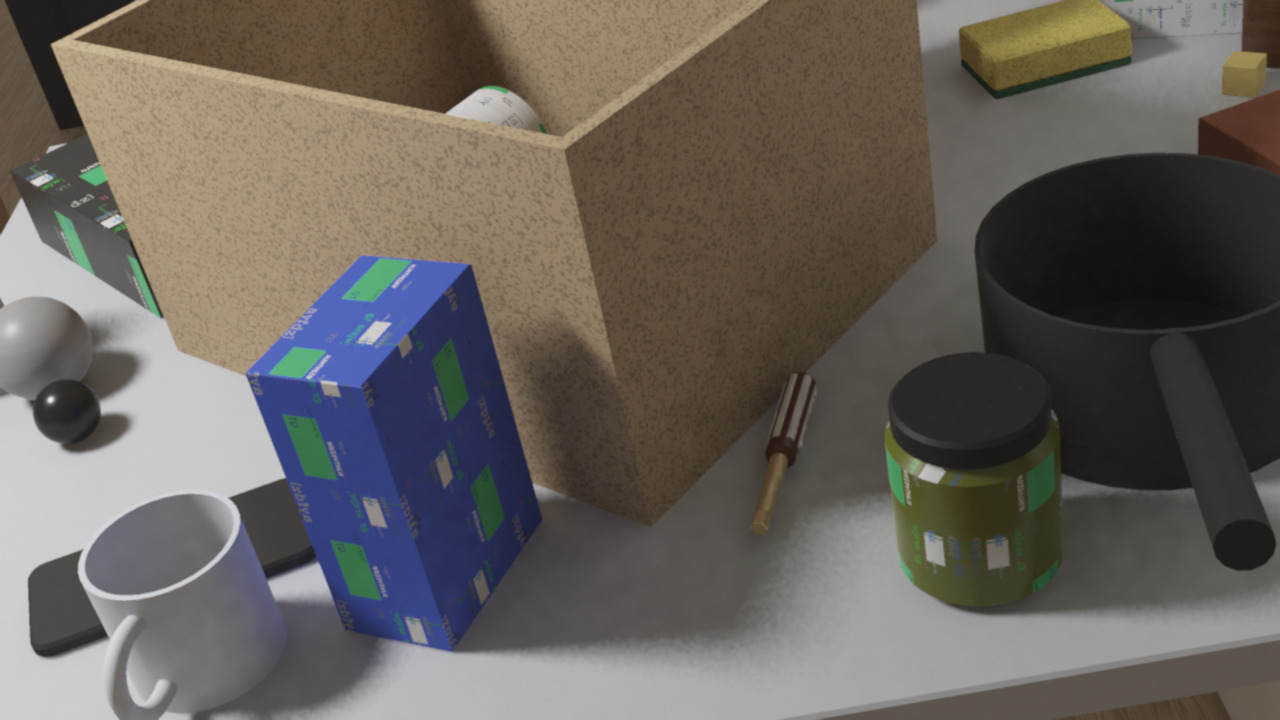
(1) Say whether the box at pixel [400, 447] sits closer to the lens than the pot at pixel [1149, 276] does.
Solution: yes
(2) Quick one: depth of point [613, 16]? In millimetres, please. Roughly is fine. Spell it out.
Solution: one thousand fifty-six millimetres
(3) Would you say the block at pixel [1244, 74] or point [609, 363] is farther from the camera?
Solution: the block at pixel [1244, 74]
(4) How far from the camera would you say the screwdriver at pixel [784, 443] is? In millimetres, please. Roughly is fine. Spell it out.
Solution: eight hundred thirty-five millimetres
